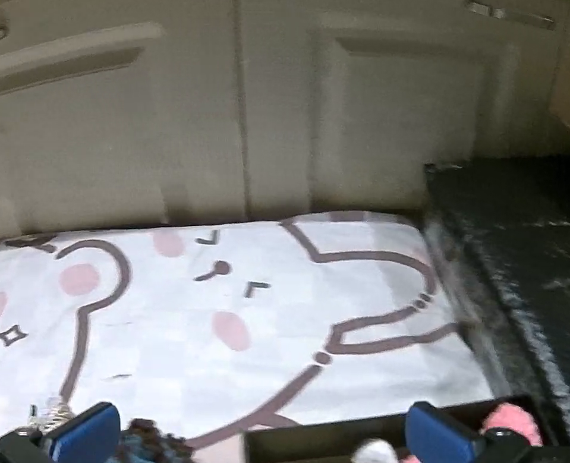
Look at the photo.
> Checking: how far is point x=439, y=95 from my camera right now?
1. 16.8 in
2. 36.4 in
1
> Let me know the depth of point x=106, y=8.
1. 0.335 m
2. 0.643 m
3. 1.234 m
1
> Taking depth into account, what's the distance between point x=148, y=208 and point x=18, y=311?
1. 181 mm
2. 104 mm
1
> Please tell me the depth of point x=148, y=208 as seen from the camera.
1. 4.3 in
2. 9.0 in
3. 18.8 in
3
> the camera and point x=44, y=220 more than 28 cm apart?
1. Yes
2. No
1
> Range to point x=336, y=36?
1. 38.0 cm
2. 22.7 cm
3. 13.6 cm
1
